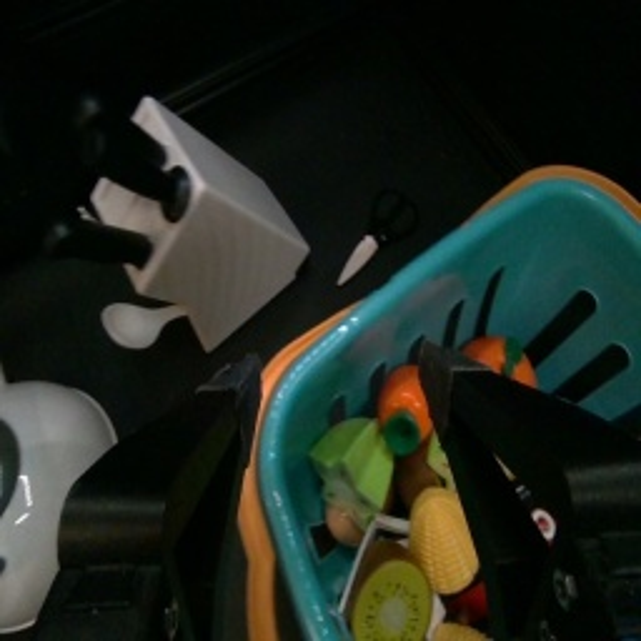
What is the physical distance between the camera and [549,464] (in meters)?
0.076

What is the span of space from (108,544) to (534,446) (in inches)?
3.28

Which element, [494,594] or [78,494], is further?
[494,594]

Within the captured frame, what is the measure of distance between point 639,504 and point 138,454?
0.098 m

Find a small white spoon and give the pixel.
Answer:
(133, 324)

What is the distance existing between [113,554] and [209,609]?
0.125ft

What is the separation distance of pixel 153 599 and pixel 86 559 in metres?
0.014

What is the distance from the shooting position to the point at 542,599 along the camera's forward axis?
0.265ft

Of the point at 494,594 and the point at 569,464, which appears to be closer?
the point at 569,464

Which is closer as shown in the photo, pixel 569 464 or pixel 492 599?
pixel 569 464

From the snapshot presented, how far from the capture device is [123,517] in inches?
2.79

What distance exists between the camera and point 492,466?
4.50 inches

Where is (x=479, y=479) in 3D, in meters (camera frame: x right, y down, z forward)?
(0.046, 0.034, 0.113)

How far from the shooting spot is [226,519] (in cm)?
11.0

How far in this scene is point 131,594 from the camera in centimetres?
6.8

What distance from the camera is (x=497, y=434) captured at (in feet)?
0.308

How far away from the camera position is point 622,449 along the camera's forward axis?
2.99 inches

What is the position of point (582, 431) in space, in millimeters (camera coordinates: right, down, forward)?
(55, 17, 82)

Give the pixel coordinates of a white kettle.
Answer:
(38,479)
